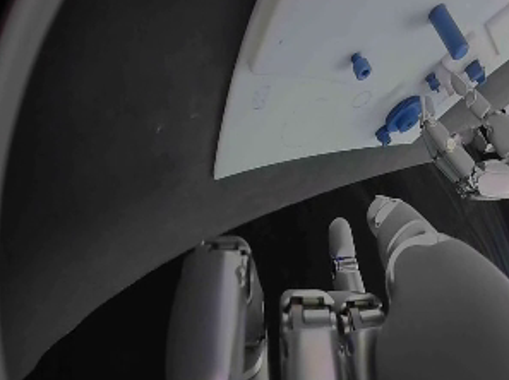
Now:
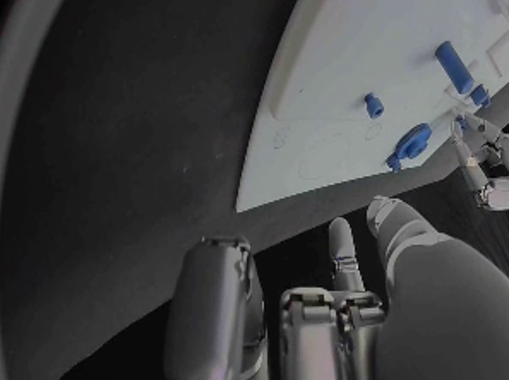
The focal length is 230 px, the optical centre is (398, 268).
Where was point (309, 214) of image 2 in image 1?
[293, 187]
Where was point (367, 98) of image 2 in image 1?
[354, 57]
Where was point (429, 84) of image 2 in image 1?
[421, 51]
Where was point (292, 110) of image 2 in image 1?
[271, 64]
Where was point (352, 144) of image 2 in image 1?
[338, 111]
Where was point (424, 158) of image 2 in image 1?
[415, 134]
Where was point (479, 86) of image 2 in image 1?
[474, 61]
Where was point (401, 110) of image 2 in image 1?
[391, 76]
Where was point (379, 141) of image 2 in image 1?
[368, 110]
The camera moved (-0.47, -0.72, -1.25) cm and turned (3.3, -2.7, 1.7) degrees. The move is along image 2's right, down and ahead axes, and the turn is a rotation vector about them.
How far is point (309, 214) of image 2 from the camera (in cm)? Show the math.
Match in image 1: (293, 187)
Lens distortion: too large to triangulate
Depth by eye ~ 32.9 cm
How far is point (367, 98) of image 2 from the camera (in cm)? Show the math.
Match in image 1: (354, 57)
Lens distortion: too large to triangulate
Depth by eye ~ 15.8 cm
